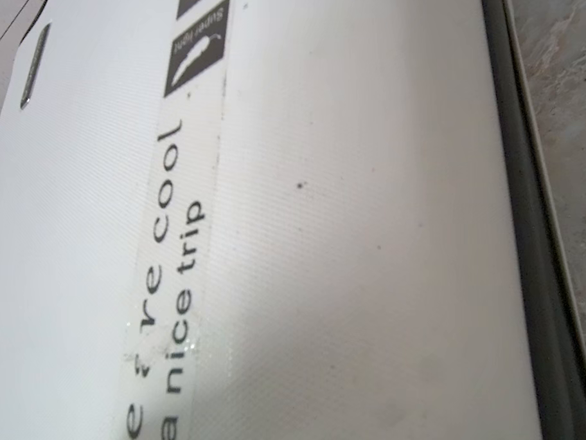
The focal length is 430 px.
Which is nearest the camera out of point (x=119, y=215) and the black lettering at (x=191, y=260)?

The black lettering at (x=191, y=260)

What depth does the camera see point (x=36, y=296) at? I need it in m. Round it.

0.16 m

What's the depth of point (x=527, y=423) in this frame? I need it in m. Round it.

0.09 m

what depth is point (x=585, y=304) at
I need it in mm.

228 mm

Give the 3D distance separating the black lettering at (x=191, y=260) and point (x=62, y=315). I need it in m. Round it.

0.07 m

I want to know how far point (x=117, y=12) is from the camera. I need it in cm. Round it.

18 cm

